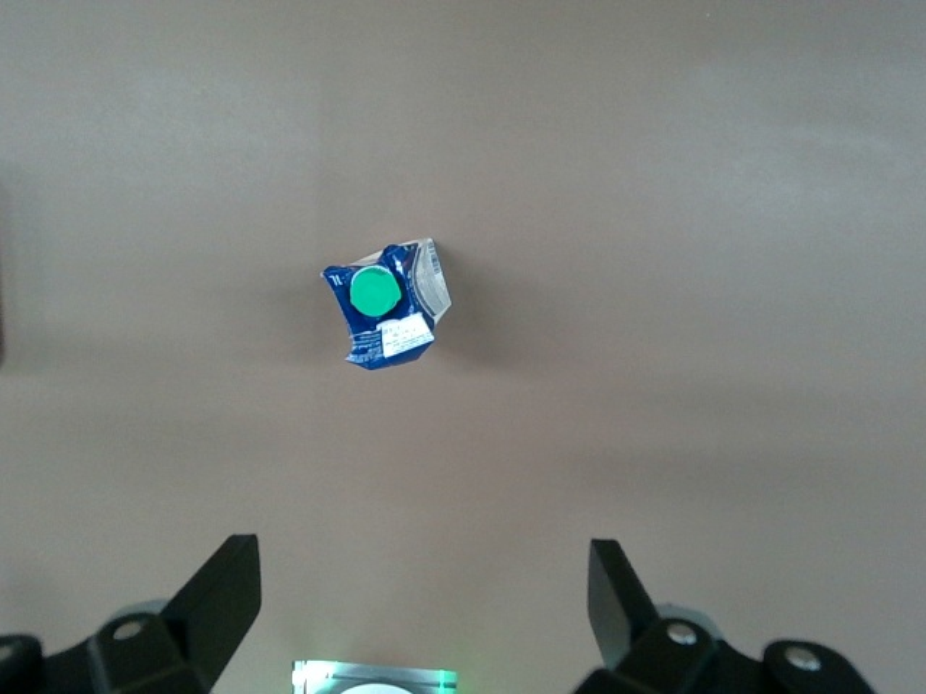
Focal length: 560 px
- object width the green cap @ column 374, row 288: 3.5 cm.
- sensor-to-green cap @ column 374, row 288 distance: 37.1 cm.
